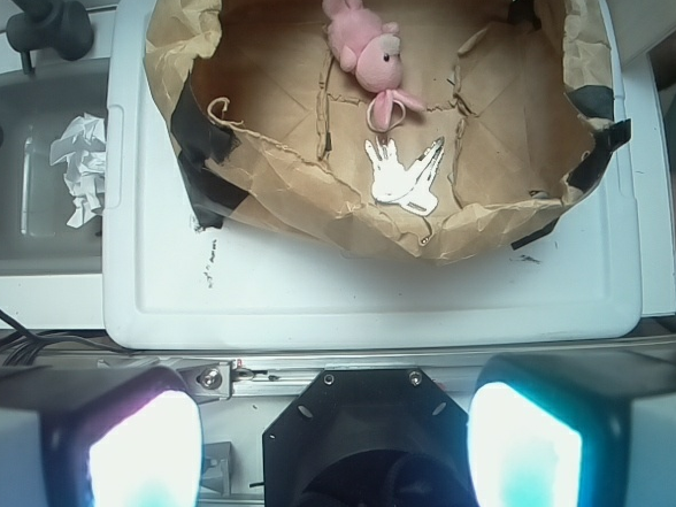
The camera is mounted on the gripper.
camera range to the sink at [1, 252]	30 centimetres
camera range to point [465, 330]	29 centimetres
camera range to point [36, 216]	30 centimetres
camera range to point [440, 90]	29 centimetres
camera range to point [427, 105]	29 centimetres
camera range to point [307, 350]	28 centimetres
